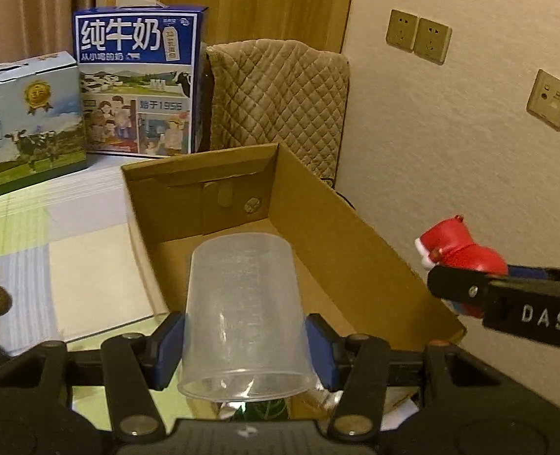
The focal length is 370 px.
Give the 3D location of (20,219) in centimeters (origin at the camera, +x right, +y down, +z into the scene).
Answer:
(-40.0, -1.4, 46.4)

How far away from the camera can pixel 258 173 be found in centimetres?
48.9

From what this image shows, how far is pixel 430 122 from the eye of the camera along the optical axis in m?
0.756

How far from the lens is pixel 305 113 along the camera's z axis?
874 millimetres

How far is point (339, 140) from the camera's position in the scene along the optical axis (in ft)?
3.266

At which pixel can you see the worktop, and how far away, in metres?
[51, 259], 0.421 metres

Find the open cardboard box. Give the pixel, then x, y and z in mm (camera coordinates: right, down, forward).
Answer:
(355, 234), at (80, 7, 385)

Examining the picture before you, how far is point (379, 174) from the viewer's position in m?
0.931

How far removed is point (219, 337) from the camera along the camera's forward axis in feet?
0.427

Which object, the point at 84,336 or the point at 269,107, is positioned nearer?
the point at 84,336

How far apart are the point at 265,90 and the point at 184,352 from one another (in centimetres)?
73.4

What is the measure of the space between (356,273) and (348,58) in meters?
0.715

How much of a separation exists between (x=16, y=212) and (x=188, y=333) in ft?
1.691

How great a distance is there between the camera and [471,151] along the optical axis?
69.1 centimetres

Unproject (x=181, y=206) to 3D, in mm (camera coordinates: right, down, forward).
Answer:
(-127, -28, 459)

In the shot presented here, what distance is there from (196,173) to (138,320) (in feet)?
0.625

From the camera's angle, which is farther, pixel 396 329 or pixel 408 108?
pixel 408 108

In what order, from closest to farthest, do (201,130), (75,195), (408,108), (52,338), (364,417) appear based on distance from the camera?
1. (364,417)
2. (52,338)
3. (75,195)
4. (201,130)
5. (408,108)

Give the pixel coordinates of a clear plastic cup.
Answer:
(242, 308)

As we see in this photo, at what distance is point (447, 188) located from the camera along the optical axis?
2.514 ft
